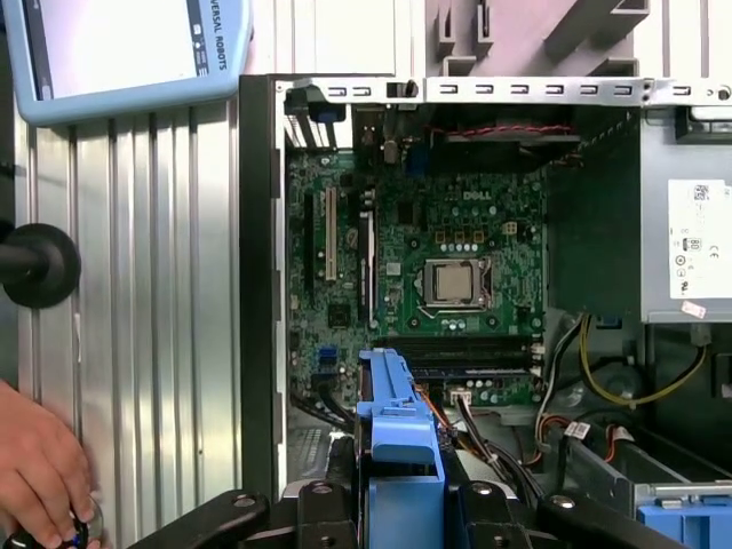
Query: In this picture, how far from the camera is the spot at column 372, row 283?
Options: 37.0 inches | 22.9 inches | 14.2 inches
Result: 14.2 inches
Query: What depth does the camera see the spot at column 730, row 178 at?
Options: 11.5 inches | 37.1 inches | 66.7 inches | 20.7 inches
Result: 11.5 inches
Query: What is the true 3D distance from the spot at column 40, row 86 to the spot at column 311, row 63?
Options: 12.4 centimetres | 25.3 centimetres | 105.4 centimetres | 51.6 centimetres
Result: 25.3 centimetres
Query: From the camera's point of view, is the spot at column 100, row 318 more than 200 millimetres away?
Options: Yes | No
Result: Yes
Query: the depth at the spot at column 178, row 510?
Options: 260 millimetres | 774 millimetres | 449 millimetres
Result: 449 millimetres
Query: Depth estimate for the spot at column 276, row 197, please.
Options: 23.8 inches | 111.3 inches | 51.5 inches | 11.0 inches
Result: 11.0 inches
